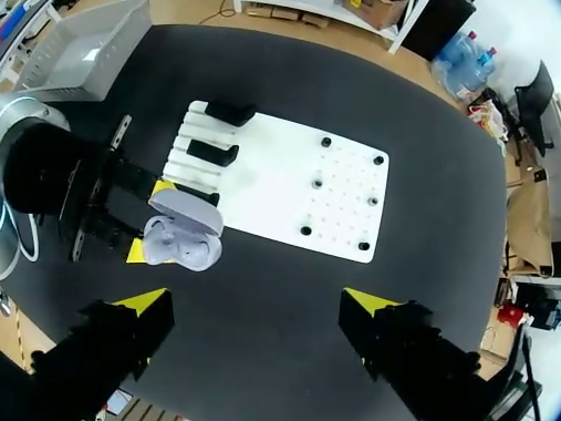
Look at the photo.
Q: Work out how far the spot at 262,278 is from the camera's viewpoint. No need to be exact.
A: Roughly 28 cm
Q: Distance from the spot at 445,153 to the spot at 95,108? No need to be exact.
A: Roughly 63 cm
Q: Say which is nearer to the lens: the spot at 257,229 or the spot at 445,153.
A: The spot at 257,229
